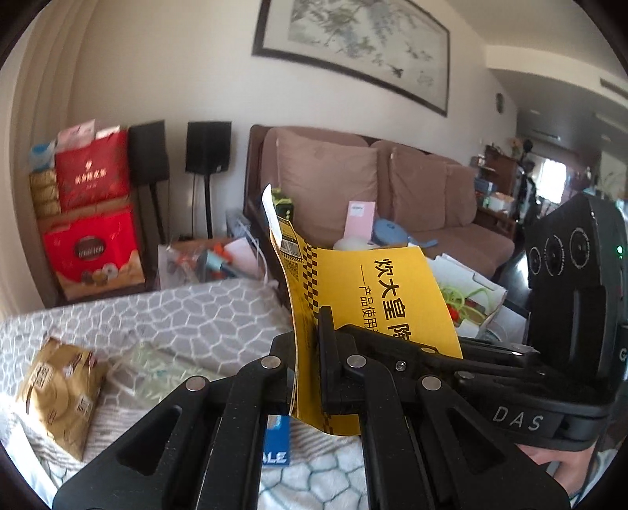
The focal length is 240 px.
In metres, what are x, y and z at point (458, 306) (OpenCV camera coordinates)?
(0.238, 0.088, 0.334)

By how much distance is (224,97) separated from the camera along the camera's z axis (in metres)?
0.926

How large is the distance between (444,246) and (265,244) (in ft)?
3.168

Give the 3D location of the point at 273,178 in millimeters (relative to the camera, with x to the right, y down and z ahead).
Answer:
(-165, -324, 1013)

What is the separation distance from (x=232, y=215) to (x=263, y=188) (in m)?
0.191

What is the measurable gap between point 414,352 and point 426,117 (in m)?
2.059

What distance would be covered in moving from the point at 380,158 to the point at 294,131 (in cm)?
51.3

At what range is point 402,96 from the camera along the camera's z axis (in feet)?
4.546

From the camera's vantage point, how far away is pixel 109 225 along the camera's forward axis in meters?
0.518

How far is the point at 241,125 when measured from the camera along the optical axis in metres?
1.034

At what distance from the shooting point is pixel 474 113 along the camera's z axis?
74.28 inches

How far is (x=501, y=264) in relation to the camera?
131.5 cm

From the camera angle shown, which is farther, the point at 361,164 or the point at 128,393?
the point at 361,164

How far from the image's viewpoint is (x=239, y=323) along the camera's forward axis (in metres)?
0.328

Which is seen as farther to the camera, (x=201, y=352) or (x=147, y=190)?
(x=147, y=190)

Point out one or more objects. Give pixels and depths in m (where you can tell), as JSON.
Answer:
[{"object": "clear plastic bag", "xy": [149, 365]}, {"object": "grey blanket", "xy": [188, 314], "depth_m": 0.325}, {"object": "yellow booklet", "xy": [377, 298], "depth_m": 0.140}, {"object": "brown sofa", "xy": [393, 188], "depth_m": 1.299}, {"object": "tan paper package", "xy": [59, 388]}]

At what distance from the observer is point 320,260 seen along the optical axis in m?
0.164

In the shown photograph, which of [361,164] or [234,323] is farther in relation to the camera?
[361,164]
